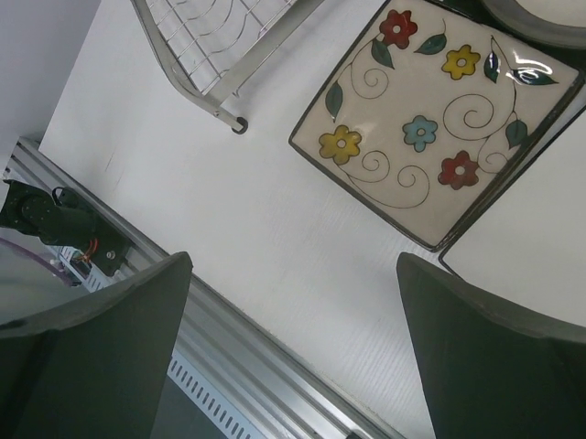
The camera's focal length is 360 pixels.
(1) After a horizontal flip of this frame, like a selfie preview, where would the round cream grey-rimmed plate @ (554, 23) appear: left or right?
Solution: left
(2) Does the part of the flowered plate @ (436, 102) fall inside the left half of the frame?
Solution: no
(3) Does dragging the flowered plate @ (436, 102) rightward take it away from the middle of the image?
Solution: yes
